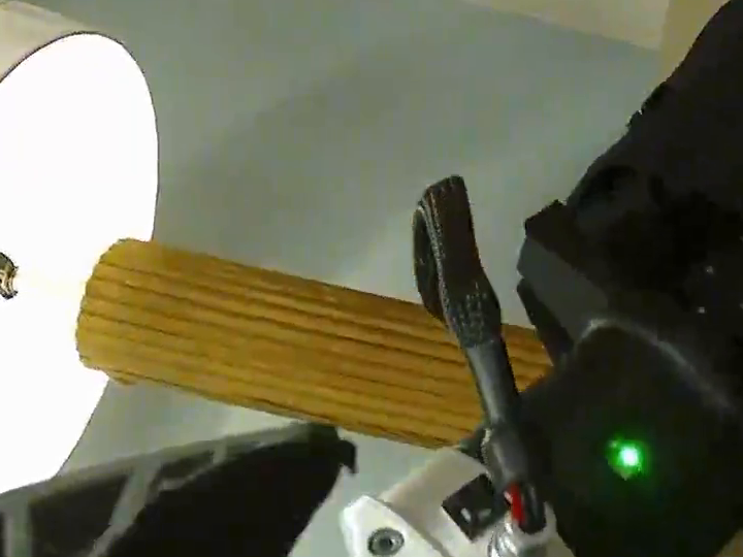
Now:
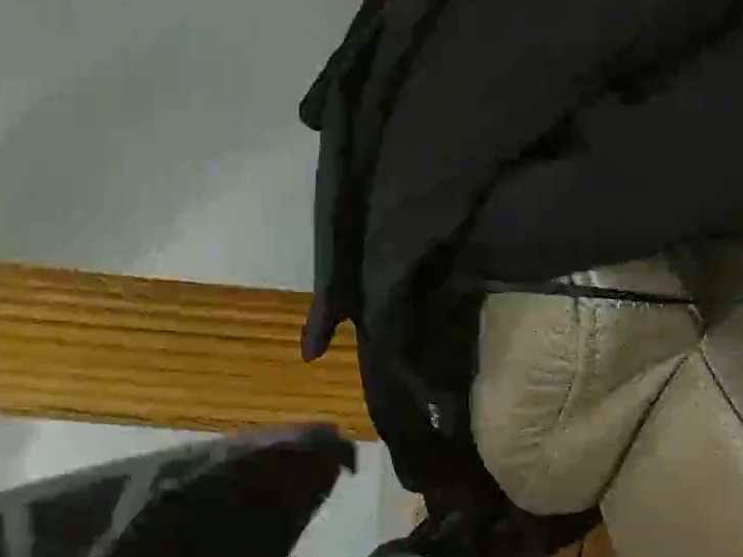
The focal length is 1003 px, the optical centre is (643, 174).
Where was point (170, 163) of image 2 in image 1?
[384, 179]
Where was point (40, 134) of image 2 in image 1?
[270, 139]
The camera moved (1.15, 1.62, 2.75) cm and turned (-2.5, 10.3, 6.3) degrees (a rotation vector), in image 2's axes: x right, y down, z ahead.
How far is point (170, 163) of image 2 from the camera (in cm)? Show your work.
Same point in image 1: (384, 179)
Lens distortion: too large to triangulate
Depth ≈ 129.5 cm
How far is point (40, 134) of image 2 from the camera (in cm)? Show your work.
Same point in image 1: (270, 139)
Lens distortion: too large to triangulate
Depth ≈ 126.5 cm
